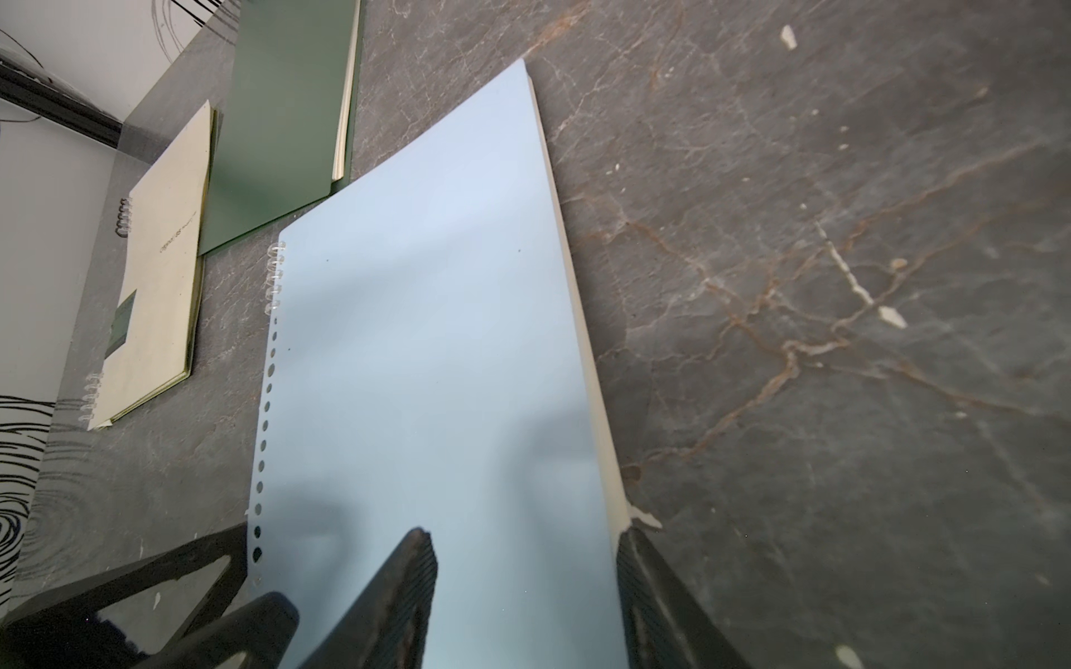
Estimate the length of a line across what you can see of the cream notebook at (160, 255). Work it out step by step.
Real size ~ 26.9 cm
Opposite edges: (133, 408), (184, 127)
Size in the image = sqrt((184 - 133)**2 + (408 - 127)**2) = 286 px
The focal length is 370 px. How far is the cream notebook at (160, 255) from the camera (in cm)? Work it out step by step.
Depth = focal length * real size / size in the image = 370 * 26.9 / 286 = 34.8 cm
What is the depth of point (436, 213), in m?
0.179
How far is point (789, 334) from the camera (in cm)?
10.6
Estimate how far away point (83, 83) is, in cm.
55.6
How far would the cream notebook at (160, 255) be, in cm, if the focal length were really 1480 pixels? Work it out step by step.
Depth = focal length * real size / size in the image = 1480 * 26.9 / 286 = 139.2 cm
